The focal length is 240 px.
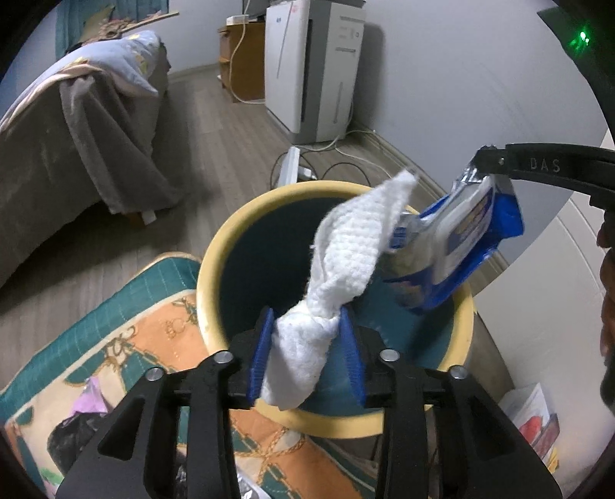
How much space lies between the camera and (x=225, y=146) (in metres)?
0.799

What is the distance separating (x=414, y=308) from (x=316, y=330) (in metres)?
0.103

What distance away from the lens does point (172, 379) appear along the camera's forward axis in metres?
0.063

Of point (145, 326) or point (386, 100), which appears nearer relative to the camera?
point (145, 326)

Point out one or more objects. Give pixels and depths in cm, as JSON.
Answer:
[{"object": "bin", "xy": [215, 246], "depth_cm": 20.5}]

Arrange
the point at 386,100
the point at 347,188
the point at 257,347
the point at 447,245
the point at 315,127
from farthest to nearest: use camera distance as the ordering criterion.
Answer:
the point at 315,127
the point at 386,100
the point at 347,188
the point at 447,245
the point at 257,347

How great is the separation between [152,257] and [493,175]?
642 mm

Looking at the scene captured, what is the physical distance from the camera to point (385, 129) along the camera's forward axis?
74.2cm

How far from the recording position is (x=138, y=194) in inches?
18.15

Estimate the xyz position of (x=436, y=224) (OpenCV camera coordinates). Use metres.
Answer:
(0.076, -0.017, 0.125)

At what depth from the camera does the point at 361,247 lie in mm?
104

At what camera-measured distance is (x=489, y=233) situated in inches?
6.44

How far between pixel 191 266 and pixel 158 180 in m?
0.417

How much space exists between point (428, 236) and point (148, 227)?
0.666 metres

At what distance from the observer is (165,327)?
180mm

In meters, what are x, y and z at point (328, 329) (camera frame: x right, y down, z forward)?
(0.009, 0.035, 0.105)

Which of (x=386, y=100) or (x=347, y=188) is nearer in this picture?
(x=347, y=188)

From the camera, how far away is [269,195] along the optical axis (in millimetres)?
249
